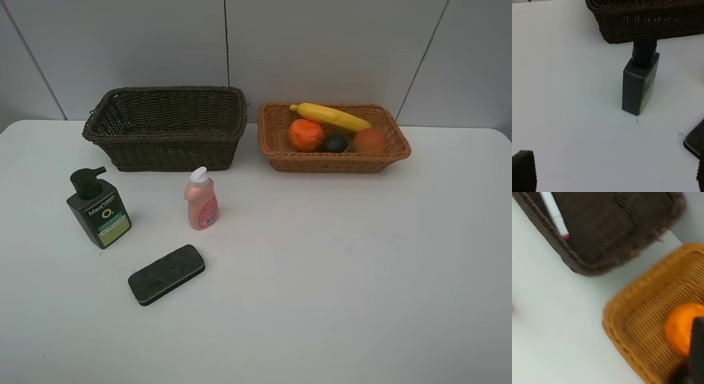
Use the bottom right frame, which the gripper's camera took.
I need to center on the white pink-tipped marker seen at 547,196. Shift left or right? Confirmed: left.
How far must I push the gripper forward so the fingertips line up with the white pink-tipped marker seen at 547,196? I'd say 433 millimeters.
